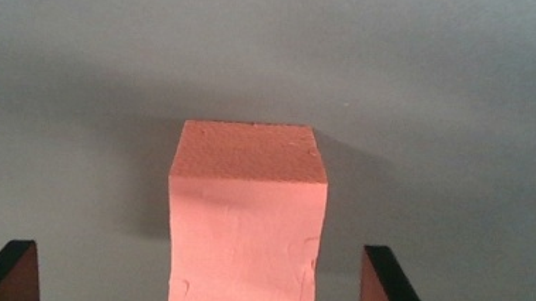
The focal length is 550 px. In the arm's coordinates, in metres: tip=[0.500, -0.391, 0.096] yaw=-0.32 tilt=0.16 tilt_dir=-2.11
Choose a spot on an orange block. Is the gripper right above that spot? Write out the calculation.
Orange block: at (245, 219)
Spot straight below the gripper: (211, 205)
Error right in the image ≈ 0.013 m
Error up in the image ≈ -0.006 m
Image right, in the arm's axes = (cos(yaw), sin(yaw)) = (cos(-0.32), sin(-0.32)) = (0.949, -0.315)
Image up, in the arm's axes = (-sin(yaw), cos(yaw)) = (0.315, 0.949)
Move = error right · image right + error up · image up = 0.013 · (0.949, -0.315) + (-0.006) · (0.315, 0.949) = (0.010, -0.010) m
New position = tip + move = (0.500, -0.391) + (0.010, -0.010) = (0.510, -0.401) m
Length of the move = √(0.010² + (-0.010)²) = 0.014 m
Lined up (within 0.02 m)? 0.014 < 0.02, so yes
